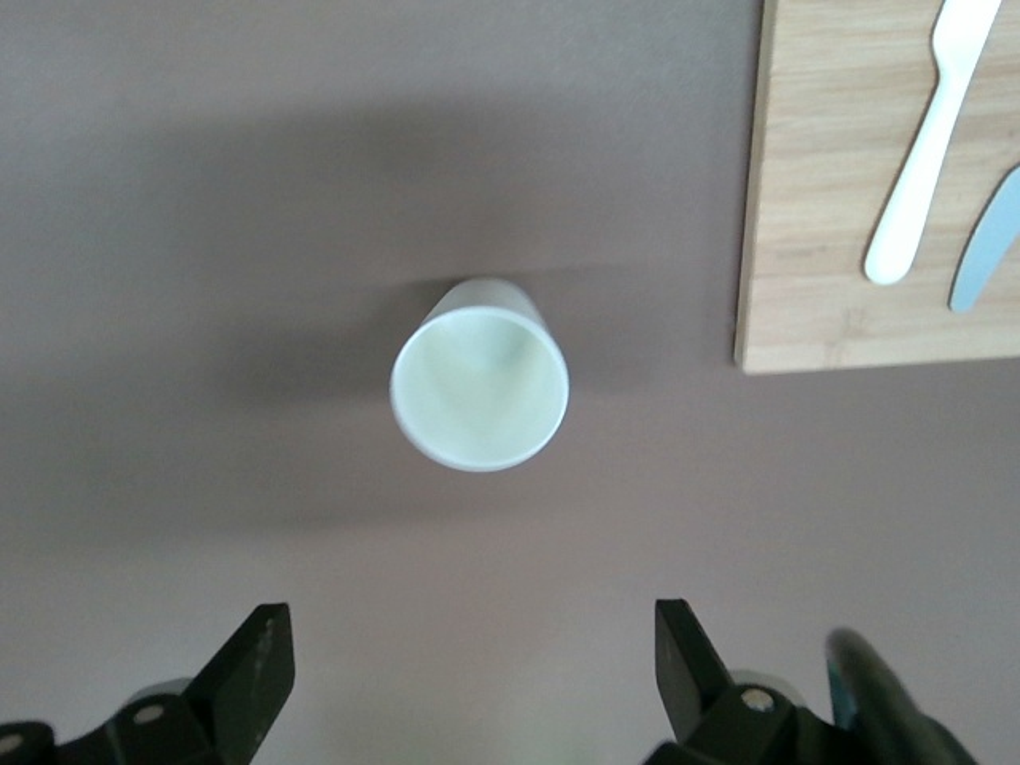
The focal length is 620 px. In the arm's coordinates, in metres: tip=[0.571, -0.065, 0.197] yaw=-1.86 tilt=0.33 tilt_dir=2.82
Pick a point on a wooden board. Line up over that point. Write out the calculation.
Wooden board: at (848, 67)
Spot straight below the gripper: (493, 342)
Offset right in the image: about 0.160 m
Offset up in the image: about 0.134 m
Image right, in the arm's axes = (cos(yaw), sin(yaw)) = (cos(-1.86), sin(-1.86)) = (-0.285, -0.958)
Image up, in the arm's axes = (-sin(yaw), cos(yaw)) = (0.958, -0.285)
Move = offset right * image right + offset up * image up = 0.160 * (-0.285, -0.958) + 0.134 * (0.958, -0.285) = (0.083, -0.191) m
New position = tip + move = (0.571, -0.065) + (0.083, -0.191) = (0.654, -0.256) m
Distance to move = sqrt(0.083^2 + (-0.191)^2) = 0.208 m
Already lined up (within 0.02 m)? 0.208 >= 0.02, so no
